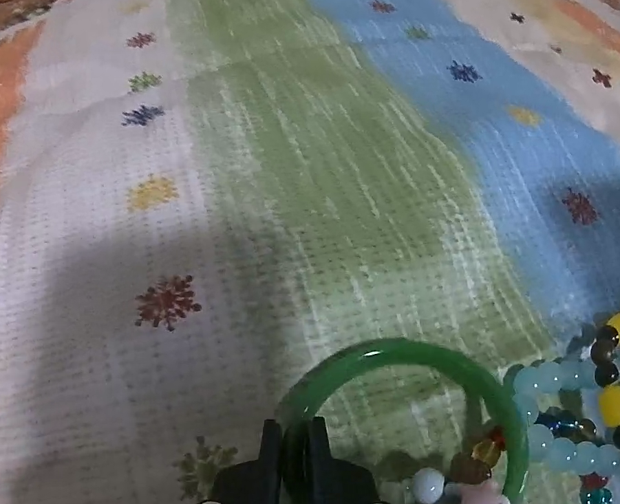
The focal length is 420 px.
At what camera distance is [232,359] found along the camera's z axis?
129 millimetres

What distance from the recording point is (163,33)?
0.869ft

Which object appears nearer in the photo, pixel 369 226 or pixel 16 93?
pixel 369 226

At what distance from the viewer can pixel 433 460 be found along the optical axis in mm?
116

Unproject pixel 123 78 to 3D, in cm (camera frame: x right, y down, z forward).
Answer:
(-11.2, -11.3, 23.0)

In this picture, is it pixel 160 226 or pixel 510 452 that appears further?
pixel 160 226

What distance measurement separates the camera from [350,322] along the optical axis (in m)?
0.14

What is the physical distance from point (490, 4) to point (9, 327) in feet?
1.49

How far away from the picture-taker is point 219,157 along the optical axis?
184 mm

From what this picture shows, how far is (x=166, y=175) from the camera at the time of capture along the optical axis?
0.581 ft

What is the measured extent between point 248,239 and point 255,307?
0.03 metres

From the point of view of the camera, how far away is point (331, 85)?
220 mm

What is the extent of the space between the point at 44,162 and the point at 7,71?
6.27 inches

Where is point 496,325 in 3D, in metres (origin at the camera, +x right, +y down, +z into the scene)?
(0.069, 0.025, 0.143)

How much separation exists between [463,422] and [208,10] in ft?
1.05

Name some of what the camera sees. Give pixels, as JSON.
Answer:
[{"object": "green bangle", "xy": [437, 361]}]

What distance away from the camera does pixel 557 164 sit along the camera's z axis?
0.634 ft

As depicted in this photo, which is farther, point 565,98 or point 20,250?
point 565,98
